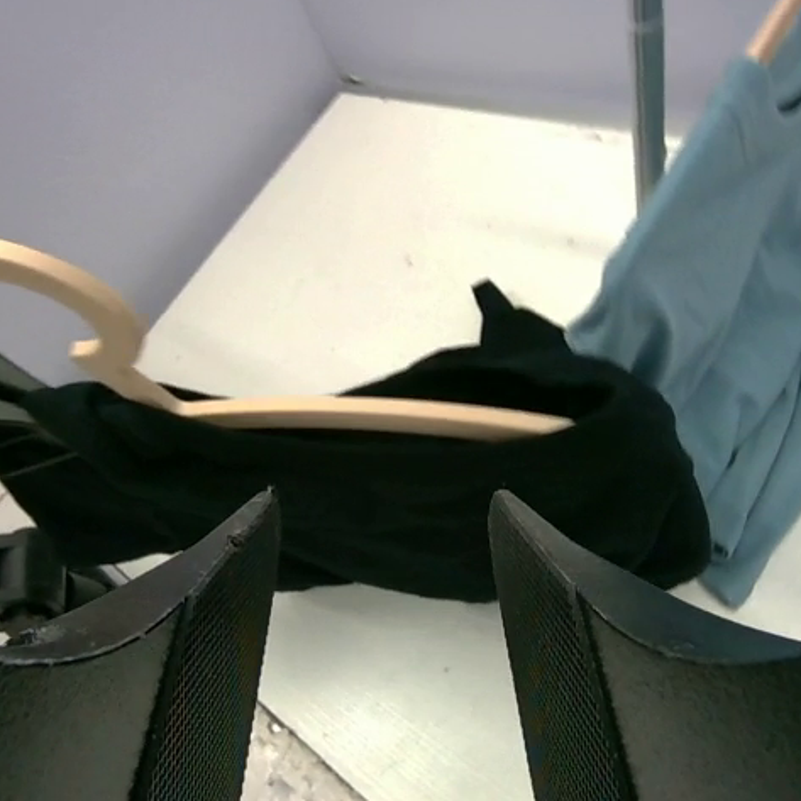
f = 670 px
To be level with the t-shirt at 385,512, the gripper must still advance 0.065 meters.
